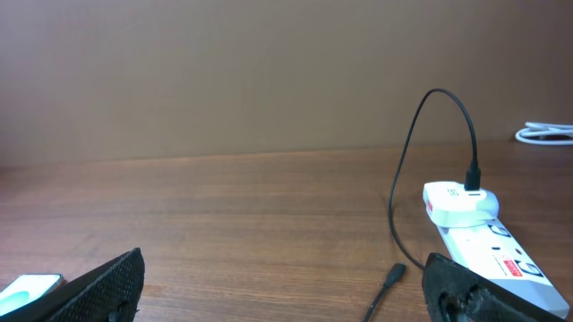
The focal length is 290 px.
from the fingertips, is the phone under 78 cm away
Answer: Yes
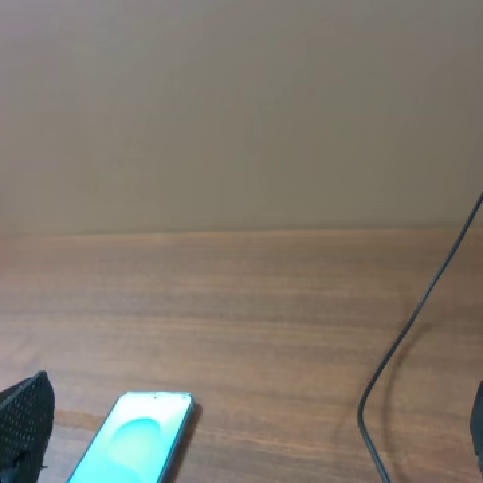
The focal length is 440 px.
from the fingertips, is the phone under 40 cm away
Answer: Yes
